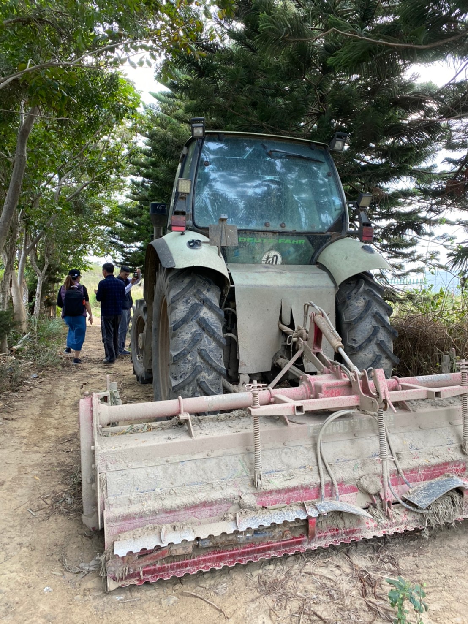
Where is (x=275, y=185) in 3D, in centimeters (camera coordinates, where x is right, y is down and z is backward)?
(35, -106, -386)

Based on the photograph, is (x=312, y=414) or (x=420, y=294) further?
(x=420, y=294)

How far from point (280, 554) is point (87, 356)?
789cm

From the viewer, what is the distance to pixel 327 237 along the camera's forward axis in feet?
12.6

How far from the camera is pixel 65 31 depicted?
5.64 metres

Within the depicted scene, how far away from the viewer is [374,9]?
3945 millimetres

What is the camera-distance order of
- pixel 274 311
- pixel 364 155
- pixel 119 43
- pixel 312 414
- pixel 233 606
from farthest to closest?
1. pixel 364 155
2. pixel 119 43
3. pixel 274 311
4. pixel 312 414
5. pixel 233 606

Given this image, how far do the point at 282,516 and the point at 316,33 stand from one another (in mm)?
4482

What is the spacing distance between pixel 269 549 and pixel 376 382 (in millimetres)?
971

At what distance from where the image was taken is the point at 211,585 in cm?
211

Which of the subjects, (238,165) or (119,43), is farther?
(119,43)

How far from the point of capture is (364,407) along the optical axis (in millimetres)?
2420

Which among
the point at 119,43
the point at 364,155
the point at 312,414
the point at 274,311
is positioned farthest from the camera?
the point at 364,155

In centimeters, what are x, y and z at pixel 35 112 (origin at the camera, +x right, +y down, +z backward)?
(-308, -309, -708)

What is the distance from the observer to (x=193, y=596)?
2043 millimetres

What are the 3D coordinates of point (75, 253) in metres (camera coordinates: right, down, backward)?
(-6.80, -2.50, -19.62)

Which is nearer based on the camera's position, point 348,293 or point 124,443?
point 124,443

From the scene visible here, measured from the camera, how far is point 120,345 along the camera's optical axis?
8852 mm

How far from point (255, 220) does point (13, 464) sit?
2.74 meters

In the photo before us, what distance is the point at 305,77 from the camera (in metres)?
5.50

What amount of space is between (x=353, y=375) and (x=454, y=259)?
1713mm

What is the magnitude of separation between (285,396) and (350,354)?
984mm

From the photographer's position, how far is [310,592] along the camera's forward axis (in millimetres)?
2049
